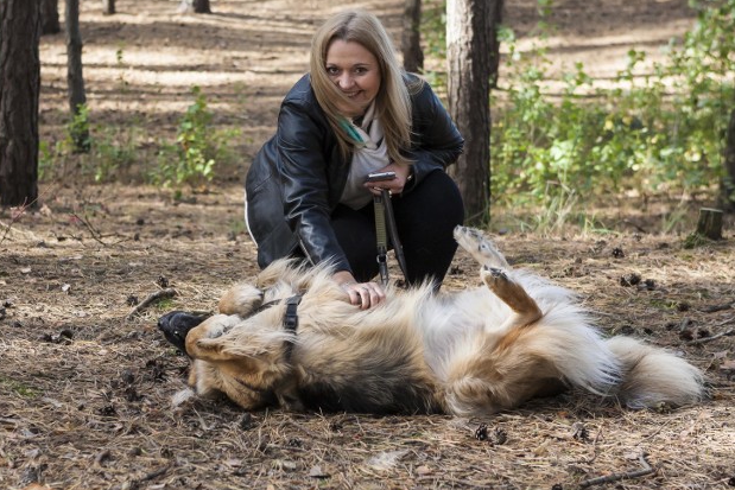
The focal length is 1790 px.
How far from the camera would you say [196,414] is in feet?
22.1

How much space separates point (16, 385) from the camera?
7.09 meters

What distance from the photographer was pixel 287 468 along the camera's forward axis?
19.0ft

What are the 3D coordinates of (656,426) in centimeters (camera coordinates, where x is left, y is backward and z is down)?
(-102, -635, 64)

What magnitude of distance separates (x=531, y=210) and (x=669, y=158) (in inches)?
63.6

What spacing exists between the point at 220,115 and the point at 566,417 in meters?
20.2

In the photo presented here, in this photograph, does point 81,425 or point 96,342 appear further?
point 96,342

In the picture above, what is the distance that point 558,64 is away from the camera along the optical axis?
32.6 m

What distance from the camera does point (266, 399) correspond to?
22.4 feet

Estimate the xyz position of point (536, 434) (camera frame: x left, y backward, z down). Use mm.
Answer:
(-593, -6294, 668)

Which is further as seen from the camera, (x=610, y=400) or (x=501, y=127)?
(x=501, y=127)

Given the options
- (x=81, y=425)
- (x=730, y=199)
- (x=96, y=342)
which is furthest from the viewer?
(x=730, y=199)

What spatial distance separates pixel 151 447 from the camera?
239 inches

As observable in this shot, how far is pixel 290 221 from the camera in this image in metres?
7.68

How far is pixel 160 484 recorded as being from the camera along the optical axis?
5491 millimetres

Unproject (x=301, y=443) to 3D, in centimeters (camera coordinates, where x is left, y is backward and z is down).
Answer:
(23, -616, 68)

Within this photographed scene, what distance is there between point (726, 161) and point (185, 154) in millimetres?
5698

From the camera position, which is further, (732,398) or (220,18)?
(220,18)

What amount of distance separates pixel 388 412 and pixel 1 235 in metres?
6.30

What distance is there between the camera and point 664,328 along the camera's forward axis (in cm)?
872

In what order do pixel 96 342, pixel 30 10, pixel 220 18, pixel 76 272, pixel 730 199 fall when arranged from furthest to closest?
pixel 220 18
pixel 730 199
pixel 30 10
pixel 76 272
pixel 96 342

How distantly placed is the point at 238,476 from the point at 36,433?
91cm

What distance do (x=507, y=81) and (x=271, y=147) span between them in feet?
68.9
